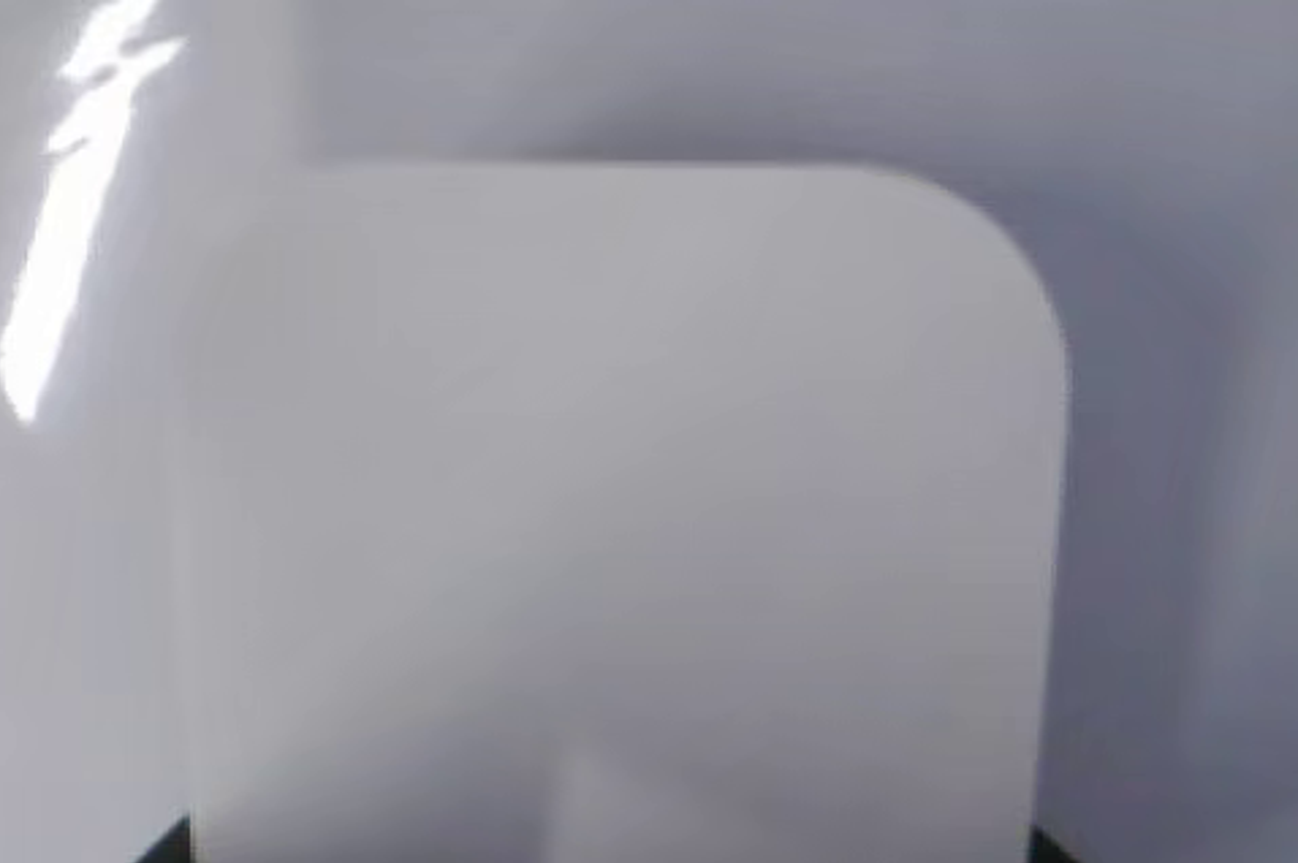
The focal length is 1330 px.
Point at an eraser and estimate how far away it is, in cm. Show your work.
Pixel: (631, 679)
Opposite edges: (196, 734), (1038, 734)
Size in pixels = 1038 - 196 = 842 px
True size: about 6.1 cm
Depth = focal length * true size / size in pixels = 1330 * 6.1 / 842 = 9.6 cm
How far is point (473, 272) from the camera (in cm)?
8.9
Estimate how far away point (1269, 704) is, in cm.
12.3
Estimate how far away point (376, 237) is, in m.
0.089
